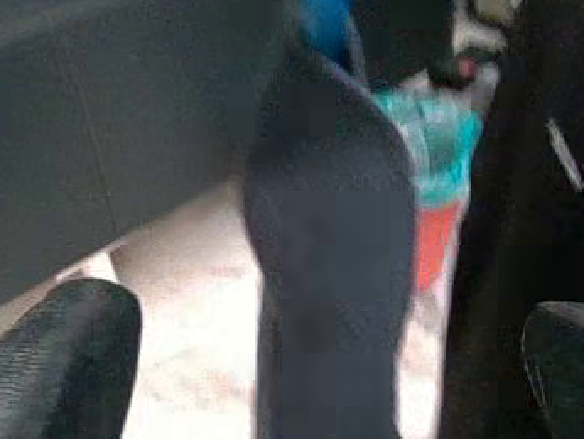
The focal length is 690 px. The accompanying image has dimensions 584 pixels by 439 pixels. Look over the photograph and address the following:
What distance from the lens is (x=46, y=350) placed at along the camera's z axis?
0.072 meters

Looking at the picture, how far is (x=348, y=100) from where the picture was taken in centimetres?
10.2

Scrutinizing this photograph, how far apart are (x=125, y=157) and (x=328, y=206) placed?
81.1 centimetres

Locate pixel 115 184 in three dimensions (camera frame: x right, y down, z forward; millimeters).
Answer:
(-230, -44, 891)

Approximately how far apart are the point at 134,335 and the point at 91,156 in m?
0.797

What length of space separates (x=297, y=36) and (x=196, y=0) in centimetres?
80.3

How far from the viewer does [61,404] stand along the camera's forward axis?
2.57 inches

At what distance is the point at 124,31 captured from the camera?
2.674 feet

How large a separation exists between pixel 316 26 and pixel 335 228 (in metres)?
0.030

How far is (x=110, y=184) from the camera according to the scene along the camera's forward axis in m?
0.886

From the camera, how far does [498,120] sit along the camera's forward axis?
413 mm

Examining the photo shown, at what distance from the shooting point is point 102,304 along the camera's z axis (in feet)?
0.285

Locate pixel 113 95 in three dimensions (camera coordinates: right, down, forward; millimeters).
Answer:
(-217, -149, 837)

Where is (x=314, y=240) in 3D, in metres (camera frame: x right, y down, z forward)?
(0.004, 0.004, 0.109)

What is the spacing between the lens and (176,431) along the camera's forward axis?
0.931m

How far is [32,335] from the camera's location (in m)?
0.076
